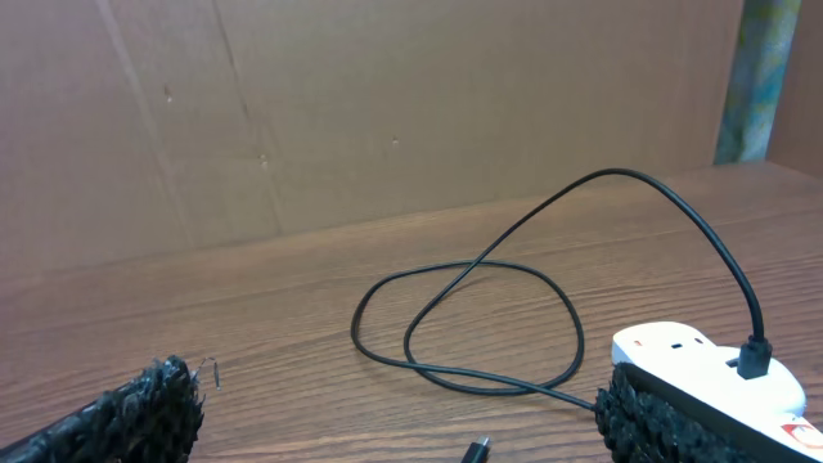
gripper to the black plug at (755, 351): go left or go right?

right

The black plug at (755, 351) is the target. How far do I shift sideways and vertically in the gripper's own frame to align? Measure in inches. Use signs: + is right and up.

(4.9, -1.2)

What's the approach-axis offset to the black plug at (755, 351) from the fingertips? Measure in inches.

1.8

